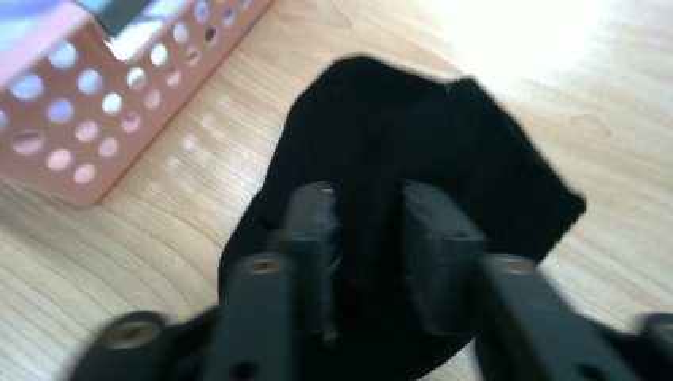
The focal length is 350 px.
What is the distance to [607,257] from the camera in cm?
16.2

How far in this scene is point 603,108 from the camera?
18.9cm

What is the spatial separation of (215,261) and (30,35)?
0.105 meters

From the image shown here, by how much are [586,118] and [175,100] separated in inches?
8.69

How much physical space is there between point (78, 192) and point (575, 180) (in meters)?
0.240

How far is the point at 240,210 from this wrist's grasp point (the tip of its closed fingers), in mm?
81

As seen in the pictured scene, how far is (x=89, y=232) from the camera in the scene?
6.56 inches

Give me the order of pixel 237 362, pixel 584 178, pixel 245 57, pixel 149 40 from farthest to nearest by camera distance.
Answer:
pixel 245 57, pixel 584 178, pixel 149 40, pixel 237 362

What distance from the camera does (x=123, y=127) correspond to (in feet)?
0.517

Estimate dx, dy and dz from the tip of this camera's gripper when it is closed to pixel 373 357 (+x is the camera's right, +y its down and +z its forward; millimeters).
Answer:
(5, 56, 16)

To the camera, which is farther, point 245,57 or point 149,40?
point 245,57

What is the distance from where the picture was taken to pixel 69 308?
6.11 inches

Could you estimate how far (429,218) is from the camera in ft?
0.278

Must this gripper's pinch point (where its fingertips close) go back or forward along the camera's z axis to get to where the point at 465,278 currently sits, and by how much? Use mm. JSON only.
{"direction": "back", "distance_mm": 37}

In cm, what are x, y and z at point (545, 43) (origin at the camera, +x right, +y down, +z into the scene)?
(12.5, -8.7, 20.4)

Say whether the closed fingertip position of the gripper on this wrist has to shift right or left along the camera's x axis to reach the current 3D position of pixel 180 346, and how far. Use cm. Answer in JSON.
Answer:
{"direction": "left", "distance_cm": 3.5}

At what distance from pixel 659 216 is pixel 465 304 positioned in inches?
6.30

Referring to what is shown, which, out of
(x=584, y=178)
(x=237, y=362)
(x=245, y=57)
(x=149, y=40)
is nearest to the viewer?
(x=237, y=362)

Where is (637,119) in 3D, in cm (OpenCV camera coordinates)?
(16.4, -3.8, 18.6)

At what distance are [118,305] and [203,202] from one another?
0.059 meters

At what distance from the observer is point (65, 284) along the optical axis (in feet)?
0.520

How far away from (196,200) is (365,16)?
147 mm

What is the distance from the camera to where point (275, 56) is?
0.200 meters

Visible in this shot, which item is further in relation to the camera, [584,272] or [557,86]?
[557,86]

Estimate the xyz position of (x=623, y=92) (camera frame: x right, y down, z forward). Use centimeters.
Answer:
(16.1, -5.5, 19.2)

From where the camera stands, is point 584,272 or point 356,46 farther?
point 356,46

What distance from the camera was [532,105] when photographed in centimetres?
19.0
